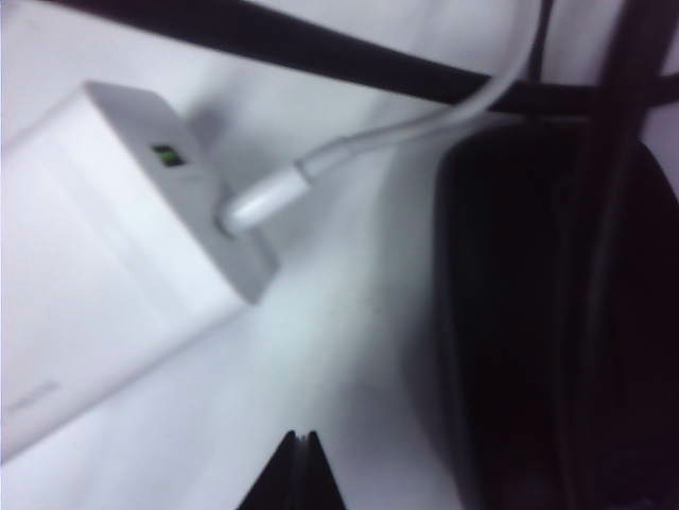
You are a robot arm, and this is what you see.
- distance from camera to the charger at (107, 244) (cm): 8.1
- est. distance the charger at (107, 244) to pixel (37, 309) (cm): 1.7
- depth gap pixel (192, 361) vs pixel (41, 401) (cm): 4.3
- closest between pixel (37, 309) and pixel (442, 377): pixel (37, 309)
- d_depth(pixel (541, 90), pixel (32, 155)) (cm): 4.9
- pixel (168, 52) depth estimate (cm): 11.8
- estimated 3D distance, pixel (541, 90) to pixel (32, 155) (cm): 11.6
